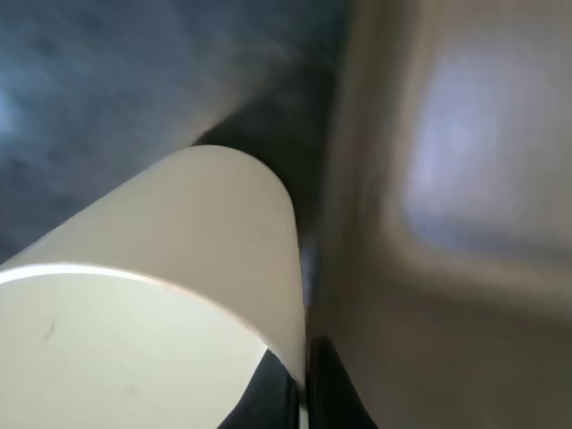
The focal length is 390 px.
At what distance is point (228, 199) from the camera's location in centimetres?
10.9

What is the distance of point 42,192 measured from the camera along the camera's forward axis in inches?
7.12

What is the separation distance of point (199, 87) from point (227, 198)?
0.054 meters

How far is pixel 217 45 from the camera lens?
0.437 ft

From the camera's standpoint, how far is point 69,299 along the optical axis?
113 mm

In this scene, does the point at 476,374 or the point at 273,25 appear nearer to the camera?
the point at 273,25

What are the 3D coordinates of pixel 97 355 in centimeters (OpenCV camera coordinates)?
(-5.4, 4.1, 11.4)

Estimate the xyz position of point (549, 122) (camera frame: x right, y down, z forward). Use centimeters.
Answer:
(8.3, -2.9, 11.9)

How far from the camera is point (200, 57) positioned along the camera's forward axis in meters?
0.137

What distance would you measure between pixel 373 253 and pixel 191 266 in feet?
0.315

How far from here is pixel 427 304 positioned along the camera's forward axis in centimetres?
15.7

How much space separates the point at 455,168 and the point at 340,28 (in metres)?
0.061

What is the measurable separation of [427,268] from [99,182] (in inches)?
5.56

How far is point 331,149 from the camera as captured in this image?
0.140m

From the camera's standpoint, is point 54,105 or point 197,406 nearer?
point 197,406

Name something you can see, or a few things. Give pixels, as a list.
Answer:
- cup [148, 286]

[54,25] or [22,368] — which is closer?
[22,368]

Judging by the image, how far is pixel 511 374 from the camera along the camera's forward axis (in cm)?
16.1
